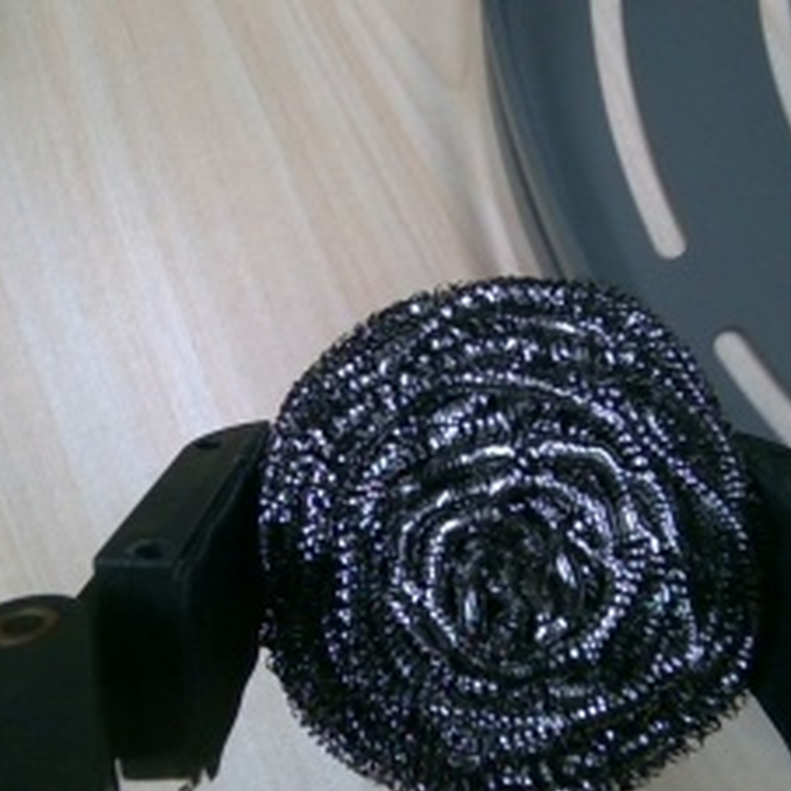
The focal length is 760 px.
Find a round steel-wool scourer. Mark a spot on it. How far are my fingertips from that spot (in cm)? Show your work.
Where the fingertips would meet: pixel (468, 463), depth ≈ 11.2 cm
Round steel-wool scourer: pixel (505, 488), depth ≈ 6.4 cm
Ahead = object depth - fingertip depth = 6.4 - 11.2 = -4.8 cm
Right of the fingertips ≈ -0.1 cm
Down from the fingertips ≈ -0.1 cm
Total distance = sqrt(ahead^2 + right^2 + down^2) = sqrt((-4.8)^2 + (-0.1)^2 + (-0.1)^2) = 4.8 cm
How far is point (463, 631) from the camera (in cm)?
6.3
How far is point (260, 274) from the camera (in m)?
0.194
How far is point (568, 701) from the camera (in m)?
0.063
